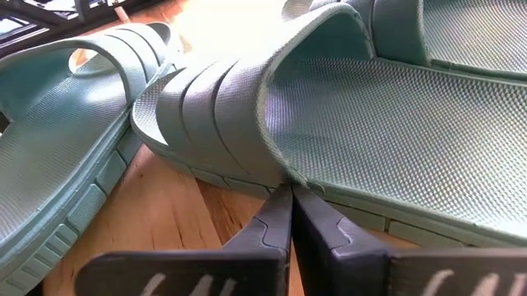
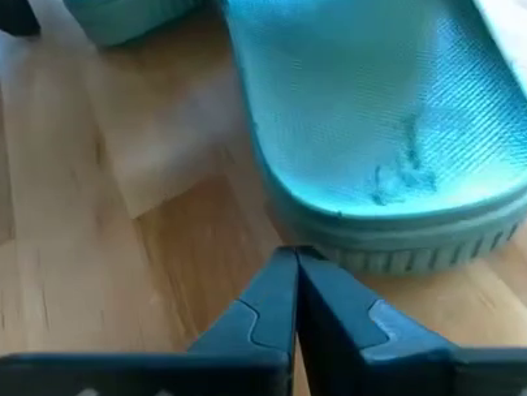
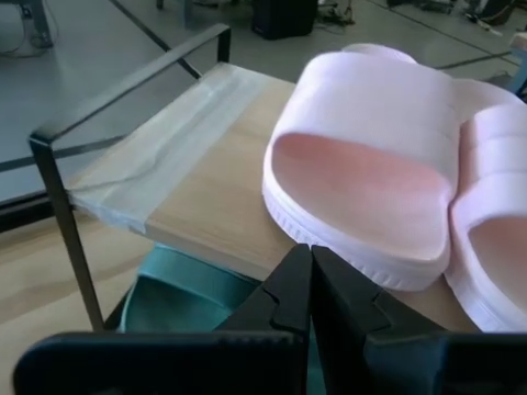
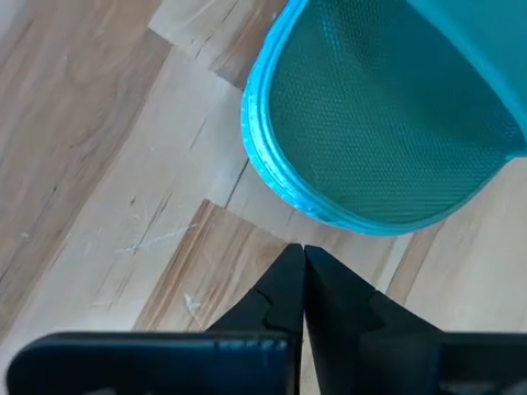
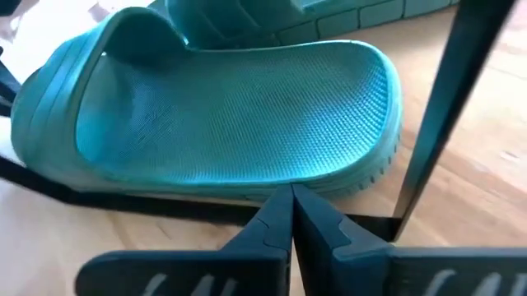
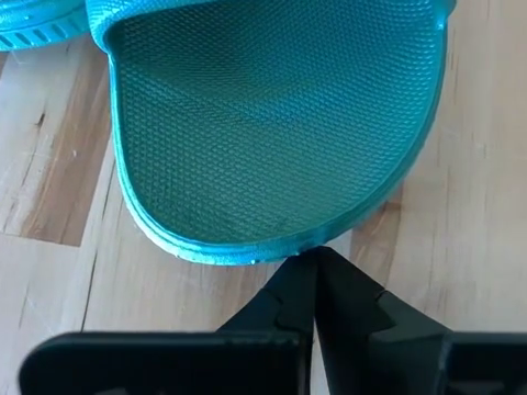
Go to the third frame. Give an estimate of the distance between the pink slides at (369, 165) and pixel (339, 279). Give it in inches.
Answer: Approx. 4.8 in.
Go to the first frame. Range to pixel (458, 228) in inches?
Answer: Approx. 3.8 in.
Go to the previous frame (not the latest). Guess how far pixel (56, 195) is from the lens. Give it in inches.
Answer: Approx. 7.1 in.
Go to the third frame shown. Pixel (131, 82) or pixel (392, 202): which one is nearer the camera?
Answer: Pixel (392, 202).
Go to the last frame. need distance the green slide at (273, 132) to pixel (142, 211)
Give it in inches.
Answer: Approx. 1.8 in.
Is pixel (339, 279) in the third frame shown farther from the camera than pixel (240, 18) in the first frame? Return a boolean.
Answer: False
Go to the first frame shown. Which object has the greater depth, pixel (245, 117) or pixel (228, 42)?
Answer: Pixel (228, 42).
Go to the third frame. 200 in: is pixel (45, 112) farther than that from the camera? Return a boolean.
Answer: False
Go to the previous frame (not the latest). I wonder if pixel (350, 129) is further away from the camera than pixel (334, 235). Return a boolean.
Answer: True
